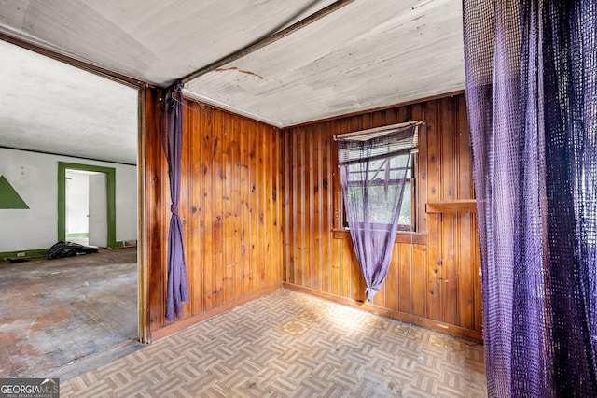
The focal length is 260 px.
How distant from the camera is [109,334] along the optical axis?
8.45 ft

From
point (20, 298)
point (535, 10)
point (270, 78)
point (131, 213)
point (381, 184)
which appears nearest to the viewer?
point (535, 10)

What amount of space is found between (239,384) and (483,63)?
94.5 inches

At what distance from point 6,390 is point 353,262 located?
10.4 feet

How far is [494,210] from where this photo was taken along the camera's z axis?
942 mm

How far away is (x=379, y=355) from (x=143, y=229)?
245cm

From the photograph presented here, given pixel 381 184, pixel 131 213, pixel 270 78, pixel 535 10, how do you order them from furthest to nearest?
pixel 131 213
pixel 381 184
pixel 270 78
pixel 535 10

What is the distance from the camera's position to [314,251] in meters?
3.61

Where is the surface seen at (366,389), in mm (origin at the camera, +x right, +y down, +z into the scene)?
(491, 1380, 1859)

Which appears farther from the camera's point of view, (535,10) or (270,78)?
(270,78)

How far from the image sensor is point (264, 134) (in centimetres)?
374

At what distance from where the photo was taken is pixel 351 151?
318 cm

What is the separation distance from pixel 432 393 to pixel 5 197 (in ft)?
28.2

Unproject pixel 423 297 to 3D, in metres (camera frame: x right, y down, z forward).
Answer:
(1.36, 1.08, 2.80)

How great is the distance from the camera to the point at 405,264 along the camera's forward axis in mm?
2912

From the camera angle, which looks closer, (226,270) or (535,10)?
(535,10)

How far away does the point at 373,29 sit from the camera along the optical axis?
1672 millimetres

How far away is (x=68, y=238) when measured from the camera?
10.1 m

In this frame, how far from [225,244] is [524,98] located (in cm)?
301

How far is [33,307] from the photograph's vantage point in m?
3.18

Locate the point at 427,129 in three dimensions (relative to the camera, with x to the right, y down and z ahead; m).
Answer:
(1.40, -0.75, 2.77)

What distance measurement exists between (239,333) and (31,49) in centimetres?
286

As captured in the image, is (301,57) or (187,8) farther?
(301,57)
